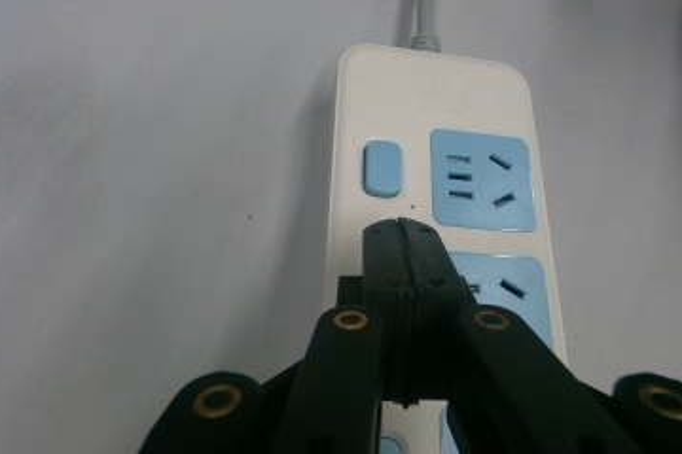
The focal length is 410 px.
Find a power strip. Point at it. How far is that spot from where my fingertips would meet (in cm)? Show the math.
Where the fingertips would meet: at (393, 254), depth ~ 11.4 cm
Power strip: at (436, 165), depth ~ 13.2 cm
Ahead = object depth - fingertip depth = 13.2 - 11.4 = 1.8 cm
Right of the fingertips ~ 1.6 cm
Down from the fingertips ~ -2.7 cm
Total distance = sqrt(ahead**2 + right**2 + down**2) = sqrt(1.8**2 + 1.6**2 + (-2.7)**2) = 3.6 cm
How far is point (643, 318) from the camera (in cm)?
15.7
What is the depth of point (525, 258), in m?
0.13
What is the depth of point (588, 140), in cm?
18.1
